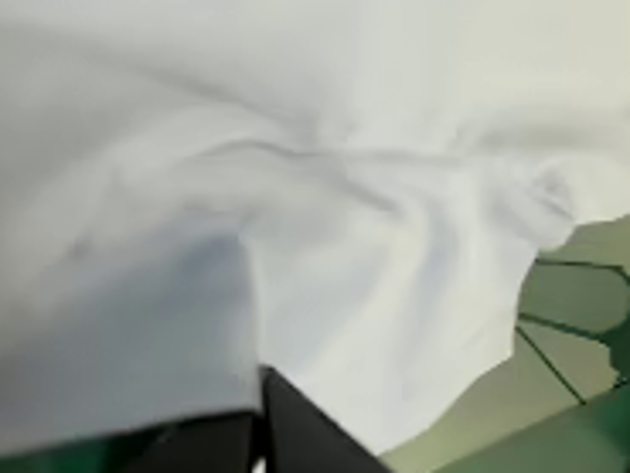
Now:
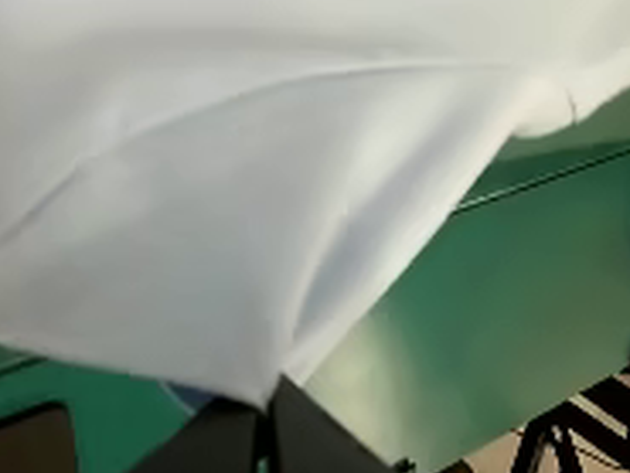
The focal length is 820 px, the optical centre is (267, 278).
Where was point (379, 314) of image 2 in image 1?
out of view
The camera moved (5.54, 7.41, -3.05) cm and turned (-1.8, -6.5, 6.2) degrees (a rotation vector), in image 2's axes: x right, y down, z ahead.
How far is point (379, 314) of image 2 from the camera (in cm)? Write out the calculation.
In image 1: out of view, so can't triangulate
Depth by eye ≈ 39.4 cm
